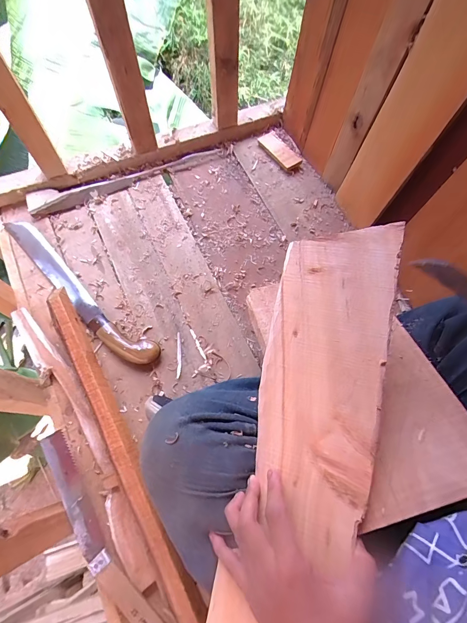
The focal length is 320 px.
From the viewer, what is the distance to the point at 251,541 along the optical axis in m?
0.285

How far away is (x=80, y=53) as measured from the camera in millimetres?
1205

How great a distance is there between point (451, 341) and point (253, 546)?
1.154 feet

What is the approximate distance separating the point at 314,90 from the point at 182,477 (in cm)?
82.9

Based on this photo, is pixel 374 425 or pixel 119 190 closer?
pixel 374 425

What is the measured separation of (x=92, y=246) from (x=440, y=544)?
0.706 metres

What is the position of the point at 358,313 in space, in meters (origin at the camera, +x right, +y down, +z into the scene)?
(0.134, 0.002, 0.338)

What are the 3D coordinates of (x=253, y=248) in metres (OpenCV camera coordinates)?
(0.043, -0.135, 0.677)

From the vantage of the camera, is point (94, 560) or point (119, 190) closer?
point (94, 560)

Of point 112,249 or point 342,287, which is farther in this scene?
point 112,249

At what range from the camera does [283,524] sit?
0.950 ft

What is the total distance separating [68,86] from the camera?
123.2 centimetres

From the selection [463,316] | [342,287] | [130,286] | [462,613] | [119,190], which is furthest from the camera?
[119,190]

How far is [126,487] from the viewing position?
448 mm

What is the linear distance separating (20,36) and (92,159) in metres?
1.024

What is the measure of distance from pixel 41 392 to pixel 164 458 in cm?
34.7

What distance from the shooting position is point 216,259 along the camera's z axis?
2.182 ft

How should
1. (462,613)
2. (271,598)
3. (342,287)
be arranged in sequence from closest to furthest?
(462,613) → (271,598) → (342,287)

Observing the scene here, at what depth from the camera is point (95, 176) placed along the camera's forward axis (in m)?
0.703

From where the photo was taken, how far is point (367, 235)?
35.9cm

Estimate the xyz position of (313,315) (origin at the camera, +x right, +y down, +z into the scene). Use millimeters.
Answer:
(90, 5, 354)

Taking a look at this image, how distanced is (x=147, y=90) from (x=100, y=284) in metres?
1.291

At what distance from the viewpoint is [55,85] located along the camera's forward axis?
1235 millimetres
